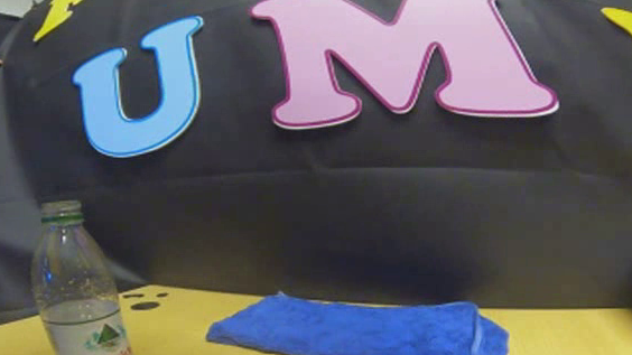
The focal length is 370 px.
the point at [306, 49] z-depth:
0.51 m
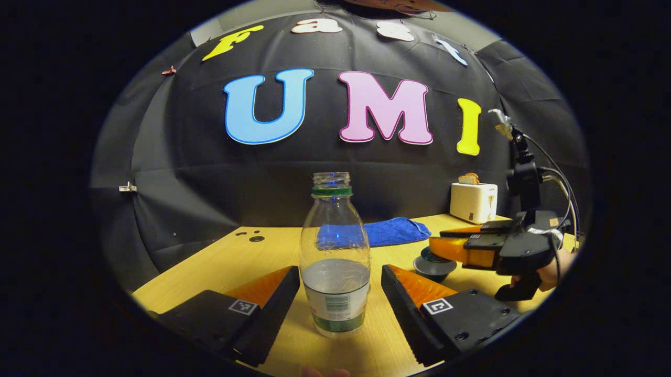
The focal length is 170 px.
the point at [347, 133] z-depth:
0.50 m
